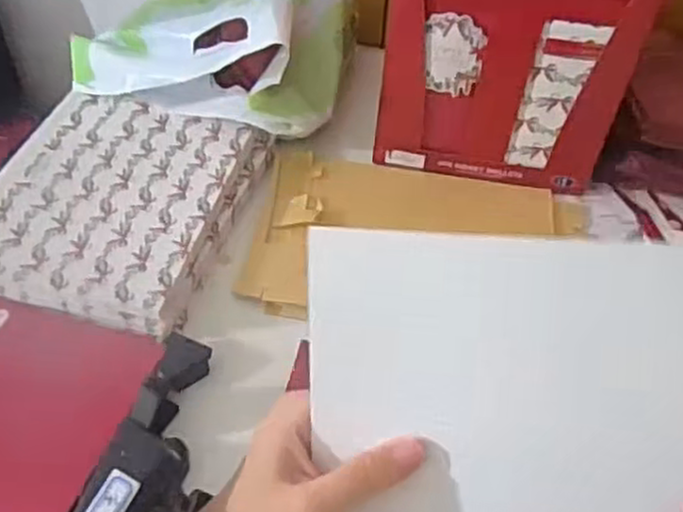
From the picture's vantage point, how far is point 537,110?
25.38 inches

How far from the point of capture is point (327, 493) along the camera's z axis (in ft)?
0.966

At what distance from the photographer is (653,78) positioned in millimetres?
729

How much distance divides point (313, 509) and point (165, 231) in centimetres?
34.9

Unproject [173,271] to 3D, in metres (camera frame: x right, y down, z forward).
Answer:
(-0.129, 0.012, 0.559)

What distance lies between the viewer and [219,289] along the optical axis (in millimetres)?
594

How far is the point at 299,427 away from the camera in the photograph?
31.1 cm

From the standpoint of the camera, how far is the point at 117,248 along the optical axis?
0.575 m

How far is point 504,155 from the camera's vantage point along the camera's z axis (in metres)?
0.680

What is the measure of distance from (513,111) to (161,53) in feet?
1.068

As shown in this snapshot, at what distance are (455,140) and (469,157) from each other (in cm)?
2.4

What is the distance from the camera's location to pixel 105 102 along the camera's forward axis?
710mm

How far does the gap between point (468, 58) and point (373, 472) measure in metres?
0.421

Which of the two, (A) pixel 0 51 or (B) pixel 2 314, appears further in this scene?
(A) pixel 0 51

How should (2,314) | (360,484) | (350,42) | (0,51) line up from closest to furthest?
(360,484), (2,314), (350,42), (0,51)

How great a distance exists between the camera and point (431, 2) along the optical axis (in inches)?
23.49

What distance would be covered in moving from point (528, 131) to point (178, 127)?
0.321m

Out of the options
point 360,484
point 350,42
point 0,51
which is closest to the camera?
point 360,484

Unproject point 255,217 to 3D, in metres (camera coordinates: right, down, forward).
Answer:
(-0.075, -0.033, 0.641)

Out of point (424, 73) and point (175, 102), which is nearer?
point (424, 73)

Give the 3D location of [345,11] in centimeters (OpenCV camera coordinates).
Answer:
(0.3, -25.5, 77.9)

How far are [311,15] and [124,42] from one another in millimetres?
193

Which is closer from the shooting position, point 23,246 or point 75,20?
point 23,246
